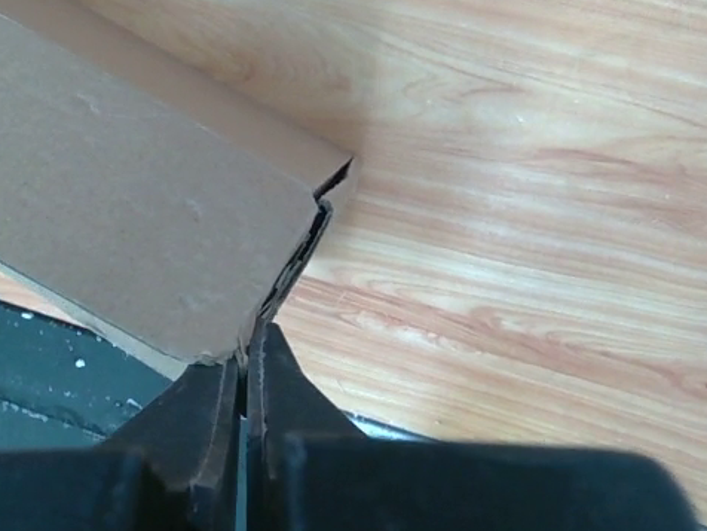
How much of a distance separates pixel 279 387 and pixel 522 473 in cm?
6.9

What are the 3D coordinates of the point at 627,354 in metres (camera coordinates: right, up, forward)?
(0.135, -0.045, 0.348)

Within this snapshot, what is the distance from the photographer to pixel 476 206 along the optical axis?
1.096 ft

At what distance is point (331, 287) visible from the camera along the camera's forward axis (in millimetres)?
348

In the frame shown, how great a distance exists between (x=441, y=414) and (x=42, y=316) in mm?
241

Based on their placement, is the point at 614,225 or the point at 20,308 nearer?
the point at 614,225

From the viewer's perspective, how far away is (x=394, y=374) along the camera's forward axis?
0.358m

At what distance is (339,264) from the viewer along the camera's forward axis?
0.345m

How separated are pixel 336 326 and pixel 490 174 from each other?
0.366 feet

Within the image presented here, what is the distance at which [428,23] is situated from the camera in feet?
1.034

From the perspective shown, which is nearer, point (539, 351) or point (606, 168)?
point (606, 168)

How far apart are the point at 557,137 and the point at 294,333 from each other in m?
0.165

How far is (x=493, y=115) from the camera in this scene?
32.4cm

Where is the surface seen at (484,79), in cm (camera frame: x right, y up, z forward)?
(6.1, 8.9, 32.0)

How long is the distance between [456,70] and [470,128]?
0.029 metres

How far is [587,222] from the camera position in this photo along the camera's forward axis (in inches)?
13.12

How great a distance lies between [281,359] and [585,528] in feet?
0.286

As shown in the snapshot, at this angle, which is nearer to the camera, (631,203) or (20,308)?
(631,203)

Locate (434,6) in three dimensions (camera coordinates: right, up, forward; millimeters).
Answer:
(37, 123, 313)

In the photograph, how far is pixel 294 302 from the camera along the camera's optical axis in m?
0.351

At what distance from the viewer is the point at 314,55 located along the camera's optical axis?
0.321 m
